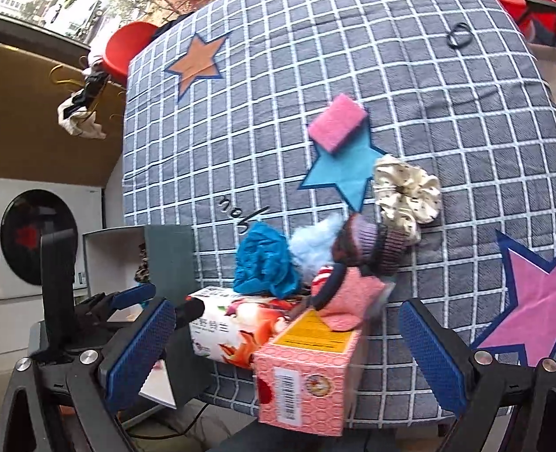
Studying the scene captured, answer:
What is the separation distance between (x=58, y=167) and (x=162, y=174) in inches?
44.58

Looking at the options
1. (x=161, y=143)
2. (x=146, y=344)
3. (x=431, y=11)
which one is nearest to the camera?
(x=146, y=344)

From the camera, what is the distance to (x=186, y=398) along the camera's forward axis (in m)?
0.340

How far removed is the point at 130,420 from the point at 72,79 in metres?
1.509

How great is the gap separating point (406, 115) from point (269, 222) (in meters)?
0.222

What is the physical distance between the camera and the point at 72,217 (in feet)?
3.846

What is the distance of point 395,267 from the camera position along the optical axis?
0.853 feet

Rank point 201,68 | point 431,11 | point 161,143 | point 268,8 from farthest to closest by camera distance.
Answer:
point 161,143 > point 201,68 > point 268,8 > point 431,11

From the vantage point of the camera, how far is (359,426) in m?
0.278

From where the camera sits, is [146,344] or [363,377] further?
[363,377]

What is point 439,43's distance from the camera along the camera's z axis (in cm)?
25.2

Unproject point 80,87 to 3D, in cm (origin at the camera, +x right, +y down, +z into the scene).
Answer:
(-82.9, -56.6, 79.7)

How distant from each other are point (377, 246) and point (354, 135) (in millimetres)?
144

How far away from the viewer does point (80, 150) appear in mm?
1096

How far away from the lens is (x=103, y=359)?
0.221 ft

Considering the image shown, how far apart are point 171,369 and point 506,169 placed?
0.509 m

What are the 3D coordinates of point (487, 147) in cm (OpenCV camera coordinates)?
(24.6, -9.1, 23.8)

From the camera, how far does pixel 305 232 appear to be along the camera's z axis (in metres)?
0.302

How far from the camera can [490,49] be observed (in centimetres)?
21.6

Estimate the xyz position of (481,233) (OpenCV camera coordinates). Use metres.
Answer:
(0.230, 0.010, 0.245)

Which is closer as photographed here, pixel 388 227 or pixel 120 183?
pixel 388 227

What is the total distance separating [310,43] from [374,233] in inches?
11.28
